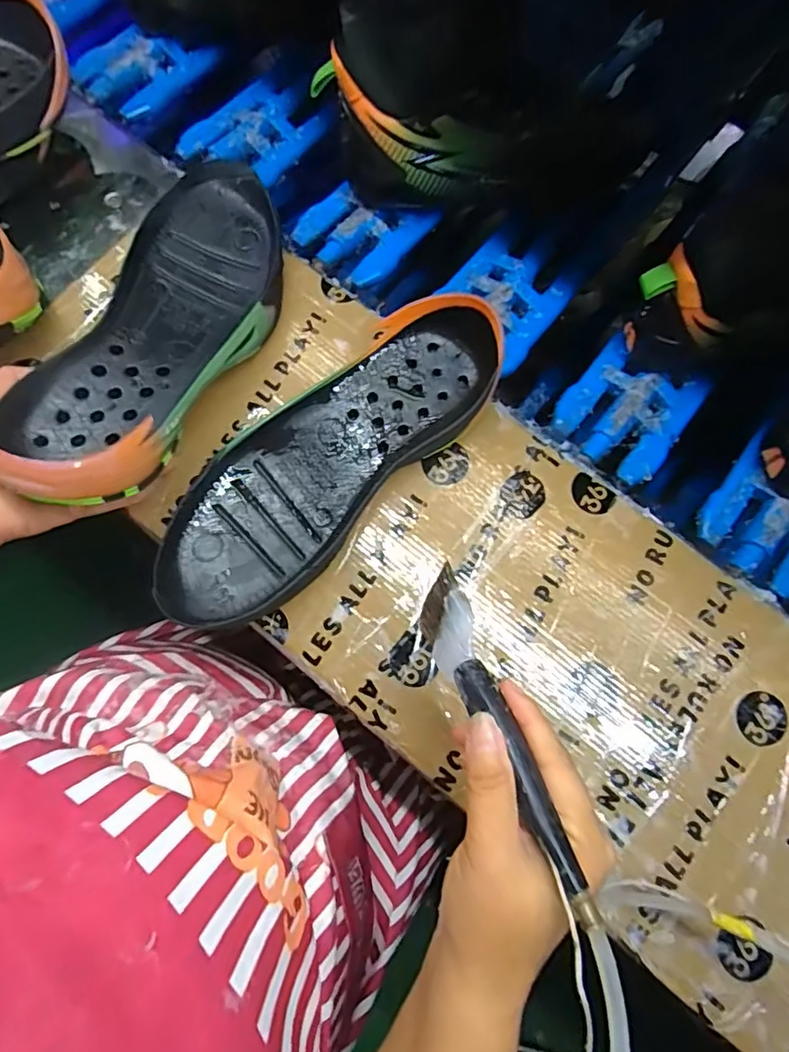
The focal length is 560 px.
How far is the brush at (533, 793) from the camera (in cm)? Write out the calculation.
Edges: (436, 579), (585, 929)
Physical span across the line of sight ≈ 17.2 cm
Span in pixels = √((585 - 436)² + (929 - 579)²) = 380 px
Depth = focal length × physical span / span in pixels = 560 × 17.2 / 380 = 25.3 cm
